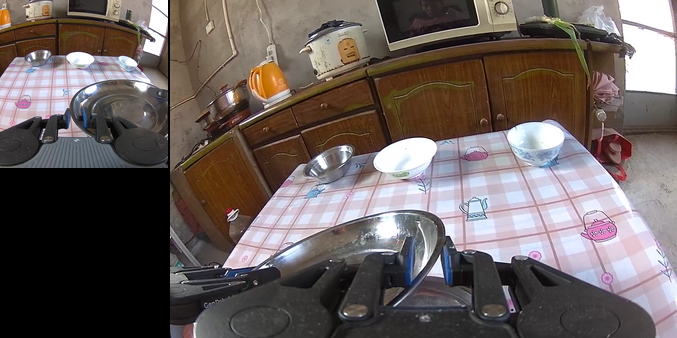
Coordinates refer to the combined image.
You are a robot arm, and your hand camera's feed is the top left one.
range to the microwave seen at (93, 9): 0.64 m
further back: the checked table seen at (41, 82) or the rice cooker seen at (39, 9): the rice cooker
depth to the small steel bowl seen at (38, 57): 0.55 m
camera depth of the surface at (156, 77): 1.57 m
the surface at (143, 89) observed depth: 0.20 m
lens-to-surface at (96, 17) distance: 0.70 m
viewer distance to the surface at (29, 106): 0.31 m
the surface at (78, 11) camera range: 0.64 m
